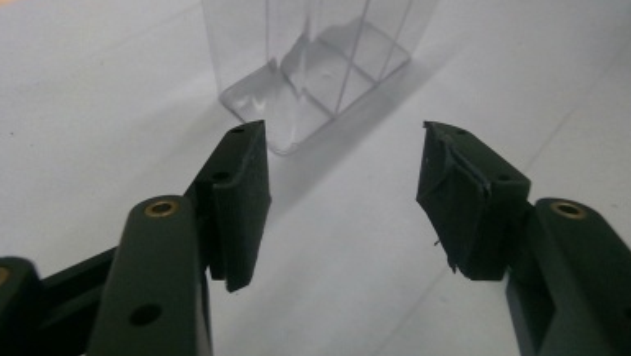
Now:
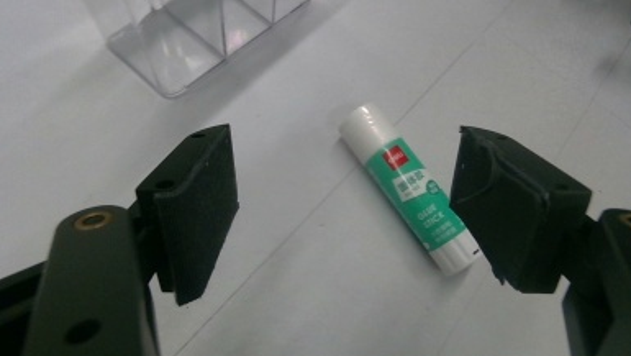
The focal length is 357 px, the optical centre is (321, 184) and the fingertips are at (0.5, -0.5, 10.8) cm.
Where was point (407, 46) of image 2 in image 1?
[509, 108]
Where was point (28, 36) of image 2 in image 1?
[149, 90]
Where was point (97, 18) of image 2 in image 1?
[218, 70]
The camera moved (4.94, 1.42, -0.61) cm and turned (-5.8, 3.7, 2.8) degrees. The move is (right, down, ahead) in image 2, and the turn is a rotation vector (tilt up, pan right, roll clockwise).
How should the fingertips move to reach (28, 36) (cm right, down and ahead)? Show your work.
Same point in image 1: (149, 90)
Lens distortion: small
Without the rotation = (149, 90) rotated by (5.8, -3.7, -2.8) degrees = (108, 56)
Disparity in x = 108 - 28 = 80 px
Pixels from centre = 108 - 321 = -213 px
Depth = (focal length × move right - pixels from centre × move ahead) / disparity = (357 × 4.94 - (-213) × (-0.61)) / 80 = (1763.58 - 129.93) / 80 = 1633.65 / 80 = 20.4 cm
Right of the camera ≈ -16.9 cm
Down from the camera ≈ -8.5 cm
From the fingertips = (right, down, depth) - fingertips = (-16.9, -8.5, 20.4) - (0.5, -0.5, 10.8) = (-17.4, -8.0, 9.6) cm
Between the fingers? no
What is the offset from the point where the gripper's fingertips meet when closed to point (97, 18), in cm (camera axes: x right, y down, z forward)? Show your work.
Same point in image 1: (218, 70)
Lens distortion: small
Without the rotation = (218, 70) rotated by (5.8, -3.7, -2.8) degrees = (181, 32)
Disparity in x = 181 - 97 = 84 px
Pixels from centre = 181 - 321 = -140 px
Depth = (focal length × move right - pixels from centre × move ahead) / disparity = (357 × 4.94 - (-140) × (-0.61)) / 84 = (1763.58 - 85.4) / 84 = 1678.18 / 84 = 20.0 cm
Right of the camera = (x - centre x) × depth / focal length = (97 - 321) × 20.0 / 357 = -12.5 cm
Down from the camera = (y - centre y) × depth / focal length = (18 - 184) × 20.0 / 357 = -9.3 cm
From the fingertips = (right, down, depth) - fingertips = (-12.5, -9.3, 20.0) - (0.5, -0.5, 10.8) = (-13.0, -8.8, 9.2) cm
Between the fingers? no
